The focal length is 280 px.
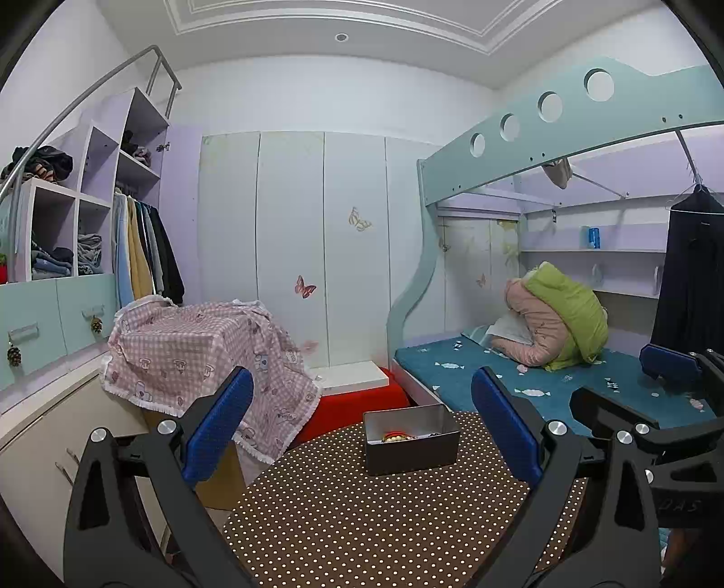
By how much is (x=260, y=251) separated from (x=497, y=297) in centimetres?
167.9

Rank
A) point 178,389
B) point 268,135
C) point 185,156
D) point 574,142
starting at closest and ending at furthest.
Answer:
point 574,142 → point 178,389 → point 185,156 → point 268,135

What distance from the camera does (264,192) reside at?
1462mm

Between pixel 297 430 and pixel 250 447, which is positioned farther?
pixel 297 430

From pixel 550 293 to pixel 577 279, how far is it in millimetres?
449

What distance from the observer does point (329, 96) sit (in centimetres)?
149.6

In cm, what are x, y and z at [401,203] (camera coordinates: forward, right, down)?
(168.1, 24.6, -55.3)

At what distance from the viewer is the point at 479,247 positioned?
185.6 centimetres

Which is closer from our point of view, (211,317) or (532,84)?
(211,317)

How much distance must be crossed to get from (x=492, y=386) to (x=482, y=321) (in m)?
2.01

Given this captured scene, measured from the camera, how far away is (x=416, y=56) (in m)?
1.54

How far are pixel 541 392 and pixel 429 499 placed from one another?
1.00 metres

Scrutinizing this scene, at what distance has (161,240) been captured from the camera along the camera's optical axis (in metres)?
1.12

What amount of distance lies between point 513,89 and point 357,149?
159.9 cm

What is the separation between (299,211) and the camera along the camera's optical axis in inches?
60.21

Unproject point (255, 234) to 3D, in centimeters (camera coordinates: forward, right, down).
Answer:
(147.4, -60.2, -32.1)

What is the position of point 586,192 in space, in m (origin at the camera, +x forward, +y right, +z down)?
(1.290, 1.471, -0.647)

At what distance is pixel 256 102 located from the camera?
1370 millimetres

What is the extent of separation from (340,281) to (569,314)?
4.265ft

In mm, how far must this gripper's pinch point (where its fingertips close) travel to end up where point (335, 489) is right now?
324

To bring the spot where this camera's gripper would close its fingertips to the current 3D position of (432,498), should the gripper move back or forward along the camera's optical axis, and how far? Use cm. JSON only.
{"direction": "forward", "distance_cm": 16.4}

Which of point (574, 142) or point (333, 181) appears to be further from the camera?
point (333, 181)

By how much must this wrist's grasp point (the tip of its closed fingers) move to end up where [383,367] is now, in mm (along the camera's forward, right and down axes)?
(1622, 143, 455)

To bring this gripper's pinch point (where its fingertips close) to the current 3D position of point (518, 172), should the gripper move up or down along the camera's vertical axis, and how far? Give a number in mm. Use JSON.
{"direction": "up", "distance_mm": 499}

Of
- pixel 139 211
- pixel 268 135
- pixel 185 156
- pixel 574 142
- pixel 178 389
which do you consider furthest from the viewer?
pixel 268 135

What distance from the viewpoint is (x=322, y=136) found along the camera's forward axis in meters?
1.51

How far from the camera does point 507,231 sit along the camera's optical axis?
191.7 centimetres
